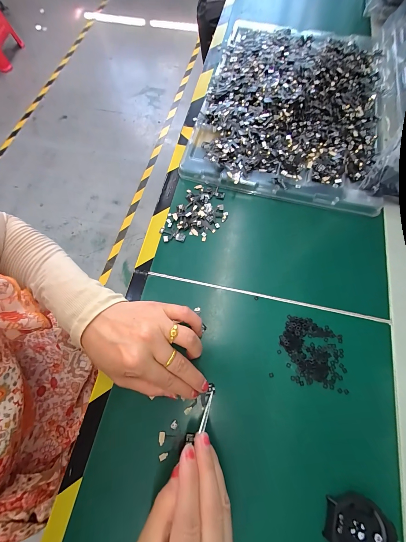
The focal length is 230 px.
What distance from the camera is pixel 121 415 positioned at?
0.226m

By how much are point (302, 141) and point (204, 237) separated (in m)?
0.205

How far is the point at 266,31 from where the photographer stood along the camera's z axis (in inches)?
17.59

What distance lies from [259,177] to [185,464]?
320mm

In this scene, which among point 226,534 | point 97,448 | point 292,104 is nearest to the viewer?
point 226,534

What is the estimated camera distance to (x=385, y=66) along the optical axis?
1.280 ft

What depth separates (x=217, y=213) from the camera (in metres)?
0.304

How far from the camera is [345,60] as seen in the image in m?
0.385

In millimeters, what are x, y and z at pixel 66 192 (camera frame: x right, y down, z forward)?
(-795, -459, 1317)

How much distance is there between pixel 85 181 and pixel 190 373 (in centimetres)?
146.5

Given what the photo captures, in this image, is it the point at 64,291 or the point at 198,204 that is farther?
the point at 198,204

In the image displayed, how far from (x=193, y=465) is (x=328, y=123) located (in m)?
0.448

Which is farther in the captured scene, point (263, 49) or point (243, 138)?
point (263, 49)

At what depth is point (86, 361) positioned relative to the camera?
39.9cm

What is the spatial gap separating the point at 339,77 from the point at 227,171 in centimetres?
26.1

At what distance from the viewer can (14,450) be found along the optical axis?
0.760 ft

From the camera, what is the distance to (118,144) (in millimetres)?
1437

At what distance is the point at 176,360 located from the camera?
0.683 feet

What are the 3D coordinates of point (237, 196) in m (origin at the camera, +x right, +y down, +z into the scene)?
(0.048, -0.105, 0.319)

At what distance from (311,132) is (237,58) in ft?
0.694

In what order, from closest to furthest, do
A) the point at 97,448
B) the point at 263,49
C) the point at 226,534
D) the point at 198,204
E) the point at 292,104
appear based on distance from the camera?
the point at 226,534
the point at 97,448
the point at 198,204
the point at 292,104
the point at 263,49

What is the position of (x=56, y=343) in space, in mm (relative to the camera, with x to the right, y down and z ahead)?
(-248, 122, 381)

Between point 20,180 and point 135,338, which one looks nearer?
point 135,338
